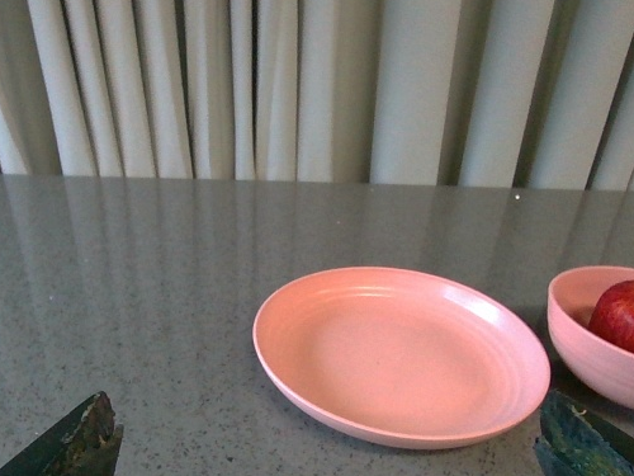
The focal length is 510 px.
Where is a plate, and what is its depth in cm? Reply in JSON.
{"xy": [400, 354], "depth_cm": 36.4}
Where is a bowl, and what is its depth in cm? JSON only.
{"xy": [590, 354], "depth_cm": 29.9}
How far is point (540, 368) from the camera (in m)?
0.315
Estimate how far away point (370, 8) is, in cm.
63.6
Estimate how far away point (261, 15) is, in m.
0.623
